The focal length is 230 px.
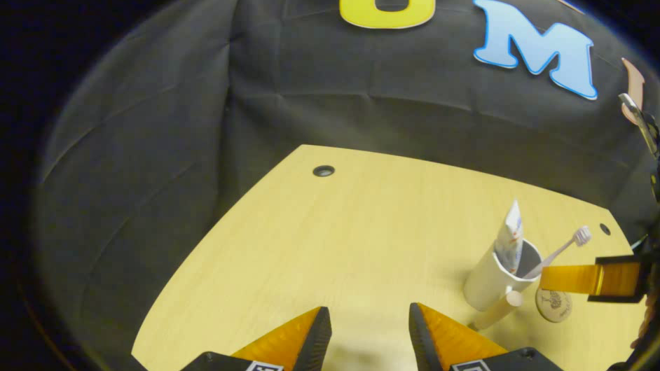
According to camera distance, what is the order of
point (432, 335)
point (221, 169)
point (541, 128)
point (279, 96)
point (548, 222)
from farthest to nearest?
point (221, 169), point (279, 96), point (541, 128), point (548, 222), point (432, 335)

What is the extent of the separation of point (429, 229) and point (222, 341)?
1.412 ft

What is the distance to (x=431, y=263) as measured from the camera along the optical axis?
0.322 m

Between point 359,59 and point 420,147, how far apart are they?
1.292 feet

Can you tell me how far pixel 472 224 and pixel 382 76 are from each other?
55.6cm

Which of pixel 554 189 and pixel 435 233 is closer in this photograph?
pixel 435 233

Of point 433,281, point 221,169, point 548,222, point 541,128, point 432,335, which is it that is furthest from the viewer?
point 221,169

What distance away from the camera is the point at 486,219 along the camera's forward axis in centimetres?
39.9

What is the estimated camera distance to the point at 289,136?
2.884ft

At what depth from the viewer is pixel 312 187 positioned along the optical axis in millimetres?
555

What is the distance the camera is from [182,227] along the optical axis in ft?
2.567

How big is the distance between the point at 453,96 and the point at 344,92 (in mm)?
351

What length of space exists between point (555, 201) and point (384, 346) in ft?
2.259

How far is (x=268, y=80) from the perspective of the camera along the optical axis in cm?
80.3

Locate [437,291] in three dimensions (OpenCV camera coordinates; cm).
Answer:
(15.9, 18.0, 27.3)

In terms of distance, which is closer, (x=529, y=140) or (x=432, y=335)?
(x=432, y=335)

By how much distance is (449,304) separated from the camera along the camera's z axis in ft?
0.817

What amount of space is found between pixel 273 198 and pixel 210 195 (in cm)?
57.9

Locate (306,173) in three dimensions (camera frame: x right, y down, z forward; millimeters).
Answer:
(-65, -37, 617)

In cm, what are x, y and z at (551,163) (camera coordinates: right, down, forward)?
(67.1, -11.6, 44.2)

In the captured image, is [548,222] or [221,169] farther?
[221,169]

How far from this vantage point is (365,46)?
60.0cm

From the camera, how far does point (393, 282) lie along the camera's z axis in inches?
11.89
